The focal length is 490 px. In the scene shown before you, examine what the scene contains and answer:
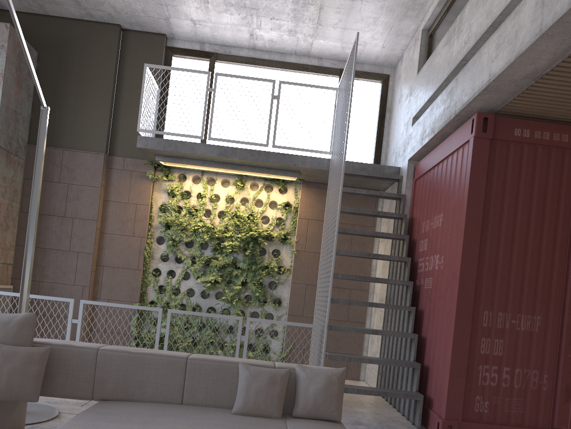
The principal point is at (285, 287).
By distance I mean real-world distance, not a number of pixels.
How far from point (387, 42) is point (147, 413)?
642 centimetres

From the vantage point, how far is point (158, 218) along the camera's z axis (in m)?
7.60

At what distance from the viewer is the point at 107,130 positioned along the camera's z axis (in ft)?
24.4

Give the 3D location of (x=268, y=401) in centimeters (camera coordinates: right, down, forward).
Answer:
(-11, 76, 327)

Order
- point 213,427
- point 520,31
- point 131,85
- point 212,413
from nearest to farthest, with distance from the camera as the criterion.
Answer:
1. point 213,427
2. point 212,413
3. point 520,31
4. point 131,85

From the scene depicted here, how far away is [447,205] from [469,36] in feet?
5.29

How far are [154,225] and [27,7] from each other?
12.0ft

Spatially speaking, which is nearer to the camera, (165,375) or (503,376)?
(165,375)

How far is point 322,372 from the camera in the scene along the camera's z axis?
339 centimetres

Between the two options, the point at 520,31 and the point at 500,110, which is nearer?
the point at 520,31

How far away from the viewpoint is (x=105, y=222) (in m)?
7.51

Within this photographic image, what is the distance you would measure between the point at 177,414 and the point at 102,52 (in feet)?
21.3

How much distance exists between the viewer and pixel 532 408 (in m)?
4.61

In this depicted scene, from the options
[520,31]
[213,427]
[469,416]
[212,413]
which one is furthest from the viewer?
[469,416]

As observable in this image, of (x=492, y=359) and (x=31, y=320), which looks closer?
(x=31, y=320)

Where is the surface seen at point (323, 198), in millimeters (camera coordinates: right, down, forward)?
(594, -1392, 7601)

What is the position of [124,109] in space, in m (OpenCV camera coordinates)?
(-2.48, -2.75, 7.55)

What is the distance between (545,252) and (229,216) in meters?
4.58

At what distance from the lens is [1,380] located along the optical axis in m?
3.07

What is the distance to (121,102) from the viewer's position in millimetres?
7548

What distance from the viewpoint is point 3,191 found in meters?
6.86

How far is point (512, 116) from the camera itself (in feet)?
15.6

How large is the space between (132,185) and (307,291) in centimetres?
315
